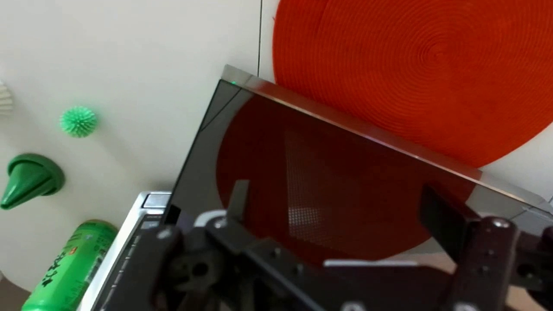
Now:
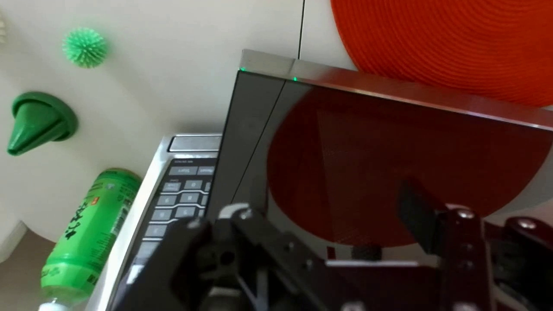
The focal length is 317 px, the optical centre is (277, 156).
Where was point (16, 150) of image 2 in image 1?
[8, 205]
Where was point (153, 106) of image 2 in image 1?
[132, 166]
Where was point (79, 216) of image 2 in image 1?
[57, 264]
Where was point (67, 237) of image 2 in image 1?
[44, 285]
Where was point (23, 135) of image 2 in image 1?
[15, 191]
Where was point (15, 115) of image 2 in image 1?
[10, 173]
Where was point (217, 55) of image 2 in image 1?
[188, 128]
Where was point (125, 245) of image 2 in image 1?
[97, 290]
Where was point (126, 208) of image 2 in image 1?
[101, 257]
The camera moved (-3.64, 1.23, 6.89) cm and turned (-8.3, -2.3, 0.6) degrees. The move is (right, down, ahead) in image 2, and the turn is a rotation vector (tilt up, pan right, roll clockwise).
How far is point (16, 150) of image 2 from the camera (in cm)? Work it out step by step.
Same point in image 1: (8, 205)
Lens distortion: small
Corrected for the turn = (8, 205) rotated by (8.3, 2.3, -0.6) degrees = (32, 160)
Shift in x = 32 − 16 = 16 px
Pixels from centre = 32 − 277 = -245 px
Depth = (focal length × move right − pixels from centre × move ahead) / shift = (317 × (-3.64) − (-245) × 6.89) / 16 = (-1153.88 − (-1688.05)) / 16 = 534.17 / 16 = 33.4 cm
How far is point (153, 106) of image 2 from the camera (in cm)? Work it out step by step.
Same point in image 1: (132, 166)
Lens distortion: small
Corrected for the turn = (132, 166) rotated by (8.3, 2.3, -0.6) degrees = (146, 122)
Shift in y = 122 − 106 = 16 px
Pixels from centre = 122 − 156 = -34 px
Depth = (focal length × move down − pixels from centre × move ahead) / shift = (317 × 1.23 − (-34) × 6.89) / 16 = (389.91 − (-234.26)) / 16 = 624.17 / 16 = 39.0 cm
